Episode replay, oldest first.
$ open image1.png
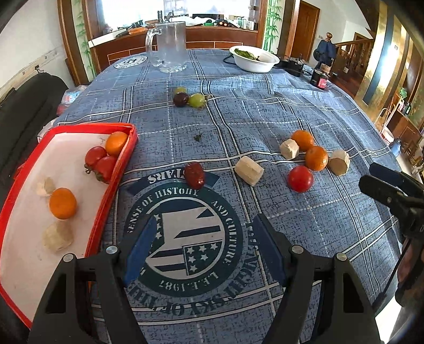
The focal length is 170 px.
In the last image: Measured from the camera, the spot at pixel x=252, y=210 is 17.0 centimetres away.
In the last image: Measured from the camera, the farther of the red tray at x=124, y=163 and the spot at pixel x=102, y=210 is the red tray at x=124, y=163.
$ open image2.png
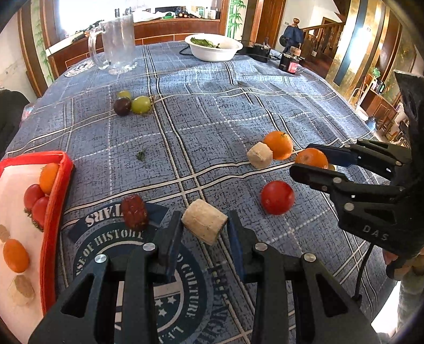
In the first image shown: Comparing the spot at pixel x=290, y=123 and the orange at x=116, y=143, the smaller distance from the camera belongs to the orange at x=116, y=143.
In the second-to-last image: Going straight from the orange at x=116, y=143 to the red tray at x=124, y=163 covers 2.9 centimetres.
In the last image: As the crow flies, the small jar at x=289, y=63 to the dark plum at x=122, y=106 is 47.5 centimetres.
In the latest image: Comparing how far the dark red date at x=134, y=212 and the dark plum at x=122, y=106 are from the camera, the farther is the dark plum.
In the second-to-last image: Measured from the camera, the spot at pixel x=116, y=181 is 15.6 centimetres away.
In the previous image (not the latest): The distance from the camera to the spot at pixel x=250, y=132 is 23.8 centimetres.
